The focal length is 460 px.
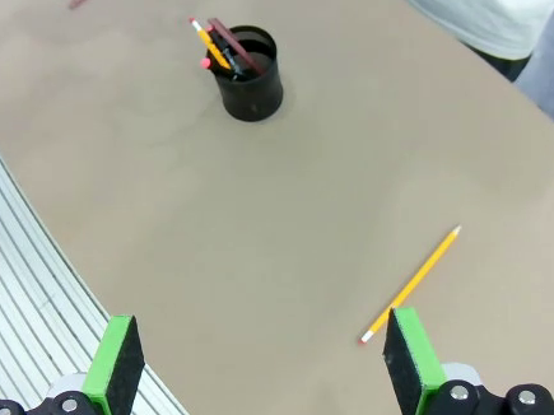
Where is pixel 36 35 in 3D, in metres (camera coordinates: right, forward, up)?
(-0.407, 0.672, 0.292)

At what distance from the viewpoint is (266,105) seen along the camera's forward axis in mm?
563

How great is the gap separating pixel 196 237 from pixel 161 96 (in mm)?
210

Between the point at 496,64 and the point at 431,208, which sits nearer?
the point at 431,208

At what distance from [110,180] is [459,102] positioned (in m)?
0.48

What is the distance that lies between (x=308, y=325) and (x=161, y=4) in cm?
52.4

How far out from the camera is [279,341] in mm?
515

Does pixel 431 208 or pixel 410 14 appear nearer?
pixel 431 208

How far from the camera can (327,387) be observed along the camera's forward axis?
49.6cm

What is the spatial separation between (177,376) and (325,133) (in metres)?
0.35

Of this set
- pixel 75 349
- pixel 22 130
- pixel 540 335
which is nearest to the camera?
pixel 540 335

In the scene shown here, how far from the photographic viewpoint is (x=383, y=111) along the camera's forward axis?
1.910 ft

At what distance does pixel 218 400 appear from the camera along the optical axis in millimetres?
501

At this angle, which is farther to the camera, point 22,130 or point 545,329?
point 22,130

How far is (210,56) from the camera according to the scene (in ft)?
1.69

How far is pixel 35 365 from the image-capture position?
2.157ft

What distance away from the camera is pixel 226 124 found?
1.953 feet

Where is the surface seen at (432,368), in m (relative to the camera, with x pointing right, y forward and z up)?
(0.039, 0.107, -0.040)

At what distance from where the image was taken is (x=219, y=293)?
1.757ft

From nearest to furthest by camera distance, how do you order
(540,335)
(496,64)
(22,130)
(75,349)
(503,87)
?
(540,335), (503,87), (22,130), (75,349), (496,64)

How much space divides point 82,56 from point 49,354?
48.1 cm

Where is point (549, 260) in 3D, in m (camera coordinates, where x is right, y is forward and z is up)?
(0.344, 0.511, -0.069)

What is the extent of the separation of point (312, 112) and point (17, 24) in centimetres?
55.3
